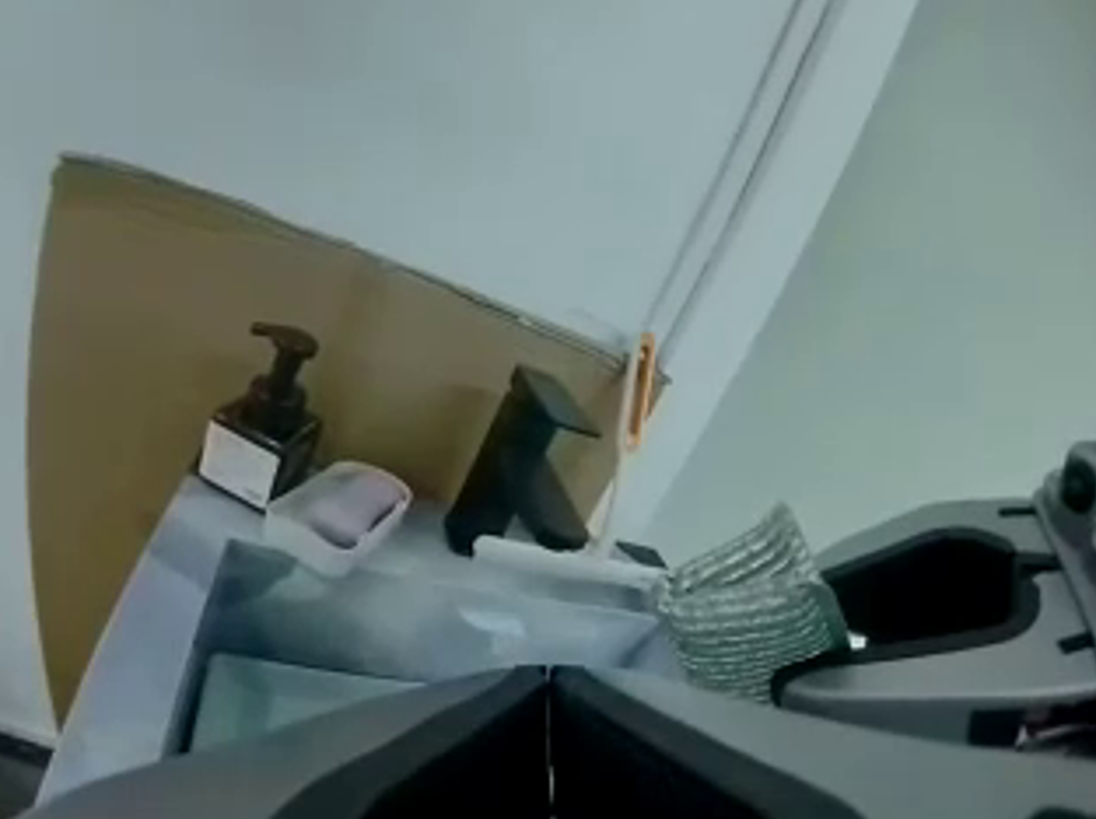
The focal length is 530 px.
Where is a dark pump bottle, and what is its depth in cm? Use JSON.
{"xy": [274, 418], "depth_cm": 38.0}
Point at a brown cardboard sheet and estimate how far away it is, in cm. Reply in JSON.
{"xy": [159, 278], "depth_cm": 39.7}
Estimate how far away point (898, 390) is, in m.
0.750
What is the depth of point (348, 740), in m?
0.072
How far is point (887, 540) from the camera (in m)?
0.185
